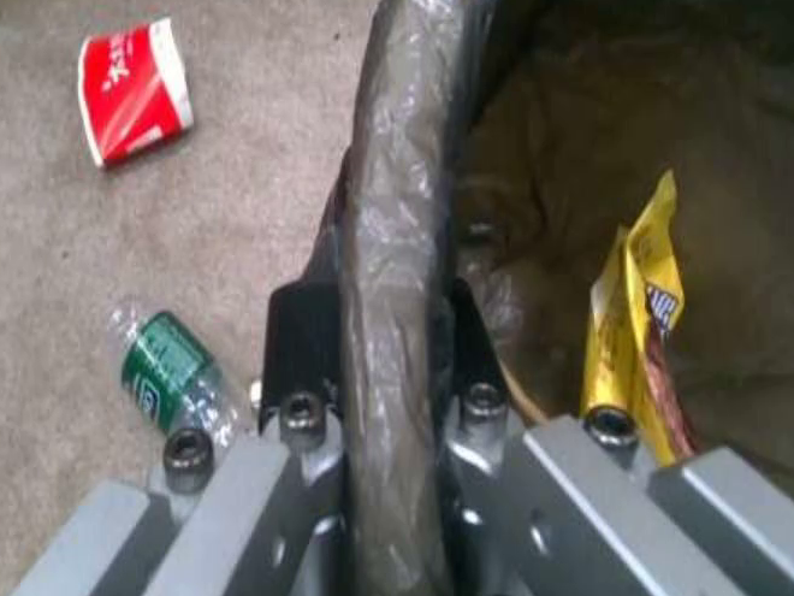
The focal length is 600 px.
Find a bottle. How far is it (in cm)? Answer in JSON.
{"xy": [171, 373], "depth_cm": 44.6}
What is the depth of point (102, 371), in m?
0.51
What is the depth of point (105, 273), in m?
0.56
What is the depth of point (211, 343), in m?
0.52
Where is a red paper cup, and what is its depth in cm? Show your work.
Location: (130, 75)
Endpoints: (80, 105), (184, 80)
Span in pixels = √((184 - 80)² + (105 - 80)²) = 107 px
Real span ≈ 10.9 cm
Depth = focal length · real span / span in pixels = 600 · 10.9 / 107 = 61.1 cm
